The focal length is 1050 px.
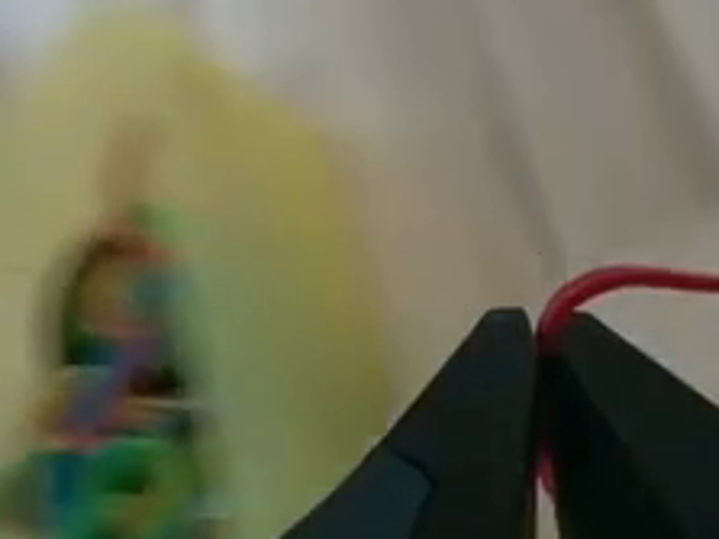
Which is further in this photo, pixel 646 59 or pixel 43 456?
pixel 43 456

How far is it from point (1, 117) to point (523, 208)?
14.2cm

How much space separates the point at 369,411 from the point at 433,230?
0.154 feet

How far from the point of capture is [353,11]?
292 mm

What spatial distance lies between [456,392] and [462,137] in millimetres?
178

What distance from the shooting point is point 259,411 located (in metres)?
0.205

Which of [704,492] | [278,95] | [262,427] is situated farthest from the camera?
[278,95]

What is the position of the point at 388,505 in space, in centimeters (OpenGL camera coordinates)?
(0.2, -1.5, -6.7)

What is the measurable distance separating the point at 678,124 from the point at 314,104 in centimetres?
11.2

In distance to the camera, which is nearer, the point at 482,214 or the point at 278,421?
the point at 278,421

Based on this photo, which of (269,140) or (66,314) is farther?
(66,314)

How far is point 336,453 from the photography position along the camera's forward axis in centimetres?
22.0

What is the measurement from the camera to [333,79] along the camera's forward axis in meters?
0.291

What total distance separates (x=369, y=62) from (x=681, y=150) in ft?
0.322

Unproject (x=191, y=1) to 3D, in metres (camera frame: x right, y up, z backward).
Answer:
(-0.055, 0.088, -0.343)

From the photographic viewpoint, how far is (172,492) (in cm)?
25.6

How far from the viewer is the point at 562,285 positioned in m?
0.226

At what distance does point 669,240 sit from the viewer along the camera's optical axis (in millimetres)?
215

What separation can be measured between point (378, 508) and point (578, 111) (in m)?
0.183

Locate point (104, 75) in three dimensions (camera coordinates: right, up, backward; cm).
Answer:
(-6.6, 5.1, -27.4)

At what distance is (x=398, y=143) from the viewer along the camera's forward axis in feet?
0.887

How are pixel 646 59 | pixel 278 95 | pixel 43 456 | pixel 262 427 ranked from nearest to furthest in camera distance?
pixel 262 427 < pixel 646 59 < pixel 43 456 < pixel 278 95

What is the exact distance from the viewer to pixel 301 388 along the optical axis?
221 millimetres
